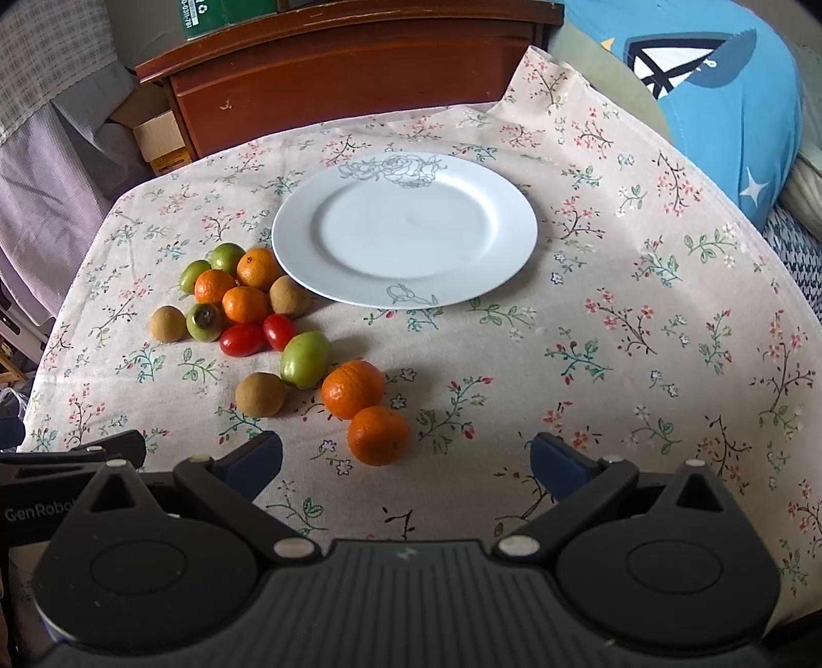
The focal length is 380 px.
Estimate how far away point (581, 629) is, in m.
0.036
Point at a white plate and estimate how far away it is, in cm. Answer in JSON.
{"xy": [395, 230], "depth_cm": 28.9}
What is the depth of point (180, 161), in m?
0.516
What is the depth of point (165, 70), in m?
0.284
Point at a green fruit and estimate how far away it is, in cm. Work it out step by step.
Pixel: (303, 360)
Edge pixels: (292, 384), (319, 332)
Apparent size = sqrt((319 - 292)**2 + (384 - 332)**2) = 59 px
True size ~ 3.4 cm
Depth = focal length * true size / apparent size = 380 * 3.4 / 59 = 21.9 cm
